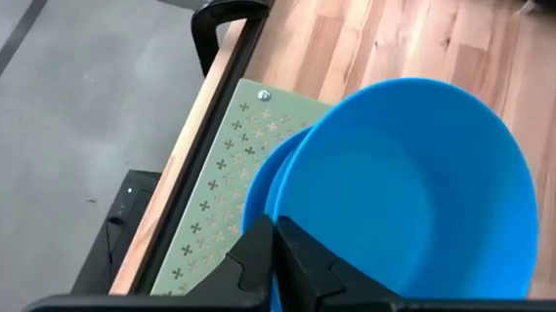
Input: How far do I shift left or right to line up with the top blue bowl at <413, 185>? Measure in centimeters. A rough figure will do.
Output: 7 centimeters right.
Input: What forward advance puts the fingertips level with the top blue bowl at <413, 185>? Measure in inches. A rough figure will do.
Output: 2 inches.
